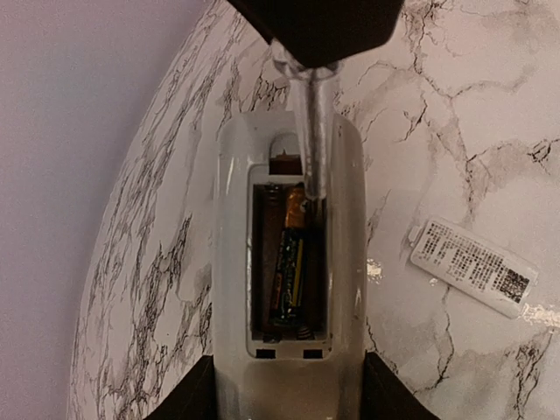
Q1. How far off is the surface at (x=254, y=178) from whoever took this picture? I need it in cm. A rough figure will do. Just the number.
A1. 8

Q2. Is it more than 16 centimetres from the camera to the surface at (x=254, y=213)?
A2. No.

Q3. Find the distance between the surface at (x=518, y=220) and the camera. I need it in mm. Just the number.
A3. 101

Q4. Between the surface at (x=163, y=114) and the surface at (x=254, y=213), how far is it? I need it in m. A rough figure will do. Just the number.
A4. 0.41

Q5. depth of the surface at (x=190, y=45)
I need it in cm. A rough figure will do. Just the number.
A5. 47

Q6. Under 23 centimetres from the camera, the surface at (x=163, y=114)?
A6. No.

